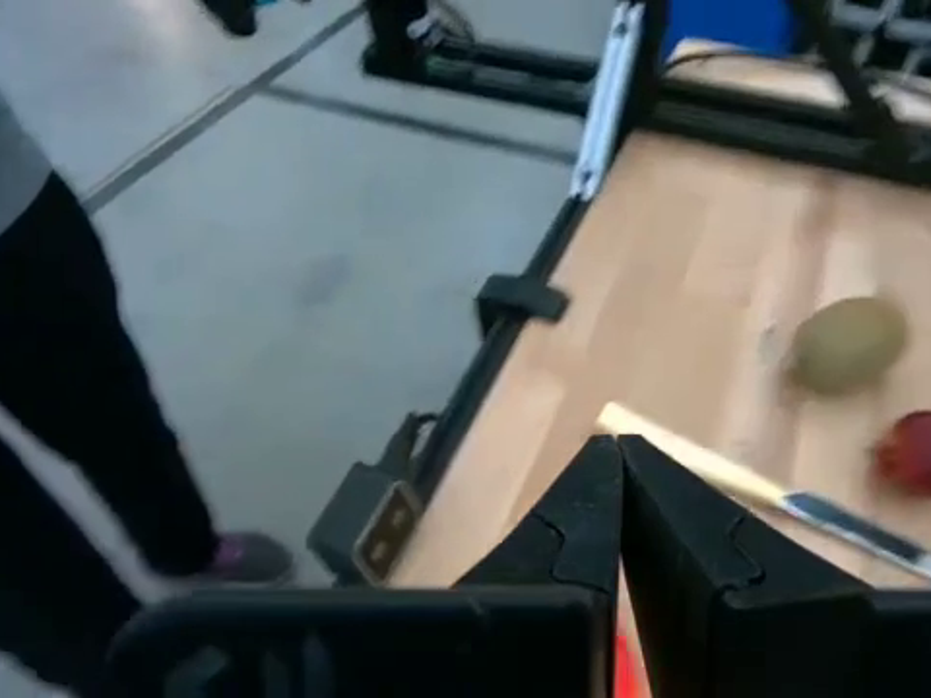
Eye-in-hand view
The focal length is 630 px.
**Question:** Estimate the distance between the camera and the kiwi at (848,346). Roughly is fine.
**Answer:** The camera is separated from the kiwi at (848,346) by 14 inches.

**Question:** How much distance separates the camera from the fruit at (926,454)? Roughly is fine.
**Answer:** The camera is separated from the fruit at (926,454) by 13 inches.

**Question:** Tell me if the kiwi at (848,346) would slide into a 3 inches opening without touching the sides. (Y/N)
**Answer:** Y

